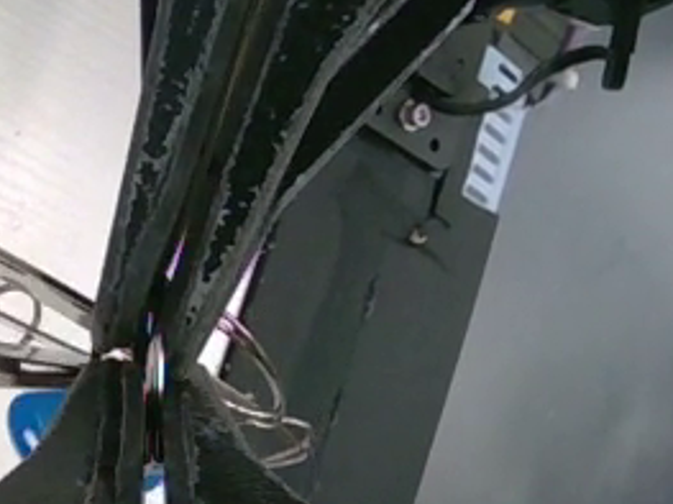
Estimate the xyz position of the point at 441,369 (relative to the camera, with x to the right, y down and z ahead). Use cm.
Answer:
(4.7, 5.5, 53.3)

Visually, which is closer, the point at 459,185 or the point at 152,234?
the point at 152,234

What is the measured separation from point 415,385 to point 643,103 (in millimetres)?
225

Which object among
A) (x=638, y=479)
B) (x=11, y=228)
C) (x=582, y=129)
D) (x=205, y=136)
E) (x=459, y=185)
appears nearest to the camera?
(x=205, y=136)

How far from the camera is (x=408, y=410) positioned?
52.0cm

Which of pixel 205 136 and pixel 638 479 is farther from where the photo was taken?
pixel 638 479

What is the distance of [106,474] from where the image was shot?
0.323ft

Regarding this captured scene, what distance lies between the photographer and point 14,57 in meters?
0.372

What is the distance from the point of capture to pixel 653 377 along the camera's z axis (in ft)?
2.165

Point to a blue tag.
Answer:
(34,420)

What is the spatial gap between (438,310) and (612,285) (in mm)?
140

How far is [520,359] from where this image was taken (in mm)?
575

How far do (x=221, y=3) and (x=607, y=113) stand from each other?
0.528m

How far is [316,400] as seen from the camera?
479mm

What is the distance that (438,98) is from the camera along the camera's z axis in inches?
19.99

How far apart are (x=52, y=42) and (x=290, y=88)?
28.8cm

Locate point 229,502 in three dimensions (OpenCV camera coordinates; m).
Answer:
(-0.009, 0.021, 0.093)

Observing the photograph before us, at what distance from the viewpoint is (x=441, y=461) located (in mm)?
538
